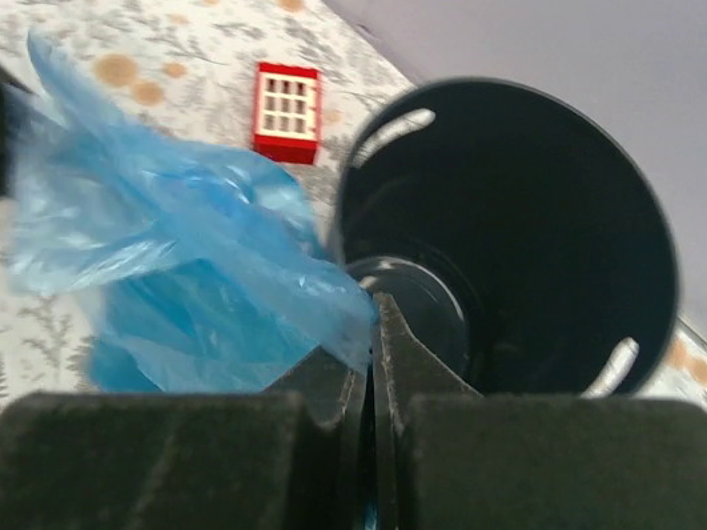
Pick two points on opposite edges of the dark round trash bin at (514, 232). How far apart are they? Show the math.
True size: about 18.8 cm
Edge pixels: (382, 111), (652, 370)
Apparent size = sqrt((652 - 382)^2 + (370 - 111)^2) = 374 px
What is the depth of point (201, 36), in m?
0.557
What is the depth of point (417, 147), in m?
0.340
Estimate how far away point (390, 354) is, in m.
0.096
